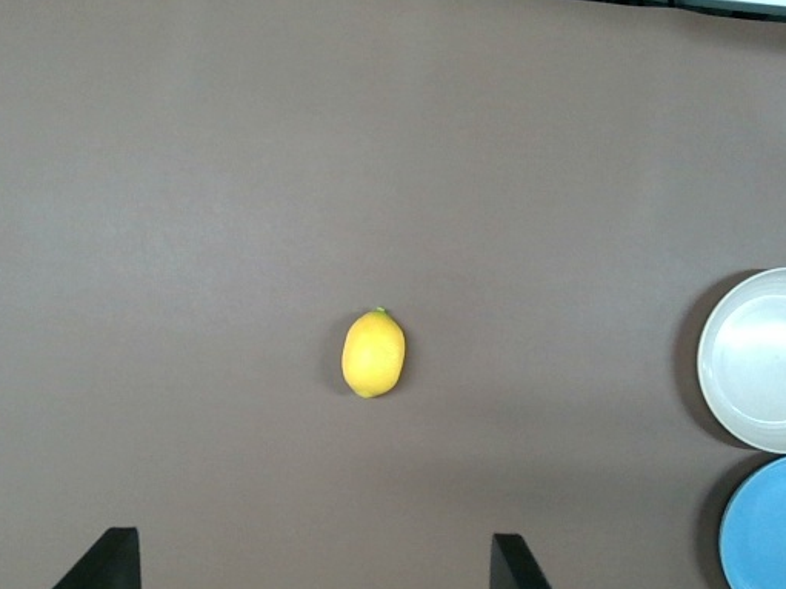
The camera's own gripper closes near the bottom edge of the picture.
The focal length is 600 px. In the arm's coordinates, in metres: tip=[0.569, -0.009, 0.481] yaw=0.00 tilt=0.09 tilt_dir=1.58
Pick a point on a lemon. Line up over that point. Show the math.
Lemon: pixel (374, 352)
Going straight down, the gripper lands at: (346, 394)
Gap right in the image ≈ 0.030 m
Gap up in the image ≈ 0.046 m
Image right, in the arm's axes = (cos(yaw), sin(yaw)) = (cos(0.00), sin(0.00)) = (1.000, 0.000)
Image up, in the arm's axes = (-sin(yaw), cos(yaw)) = (0.000, 1.000)
Move = gap right × image right + gap up × image up = 0.030 × (1.000, 0.000) + 0.046 × (0.000, 1.000) = (0.030, 0.046) m
New position = tip + move = (0.569, -0.009) + (0.030, 0.046) = (0.599, 0.037) m
Length of the move = √(0.030² + 0.046²) = 0.055 m
Already lined up (within 0.02 m)? 0.055 ≥ 0.02, so no
